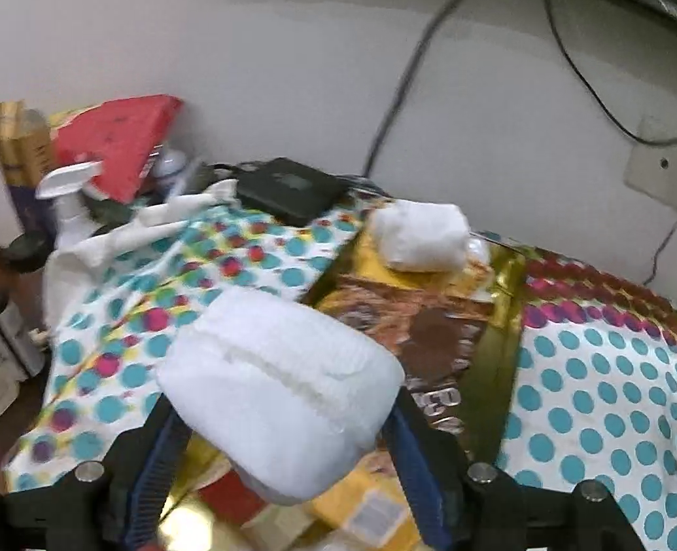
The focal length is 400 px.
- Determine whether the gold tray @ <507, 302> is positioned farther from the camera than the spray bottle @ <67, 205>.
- No.
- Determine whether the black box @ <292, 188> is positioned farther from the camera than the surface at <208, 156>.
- No.
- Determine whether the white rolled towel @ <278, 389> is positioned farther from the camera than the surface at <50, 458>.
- No.
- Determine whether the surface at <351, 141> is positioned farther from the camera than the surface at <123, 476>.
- Yes.
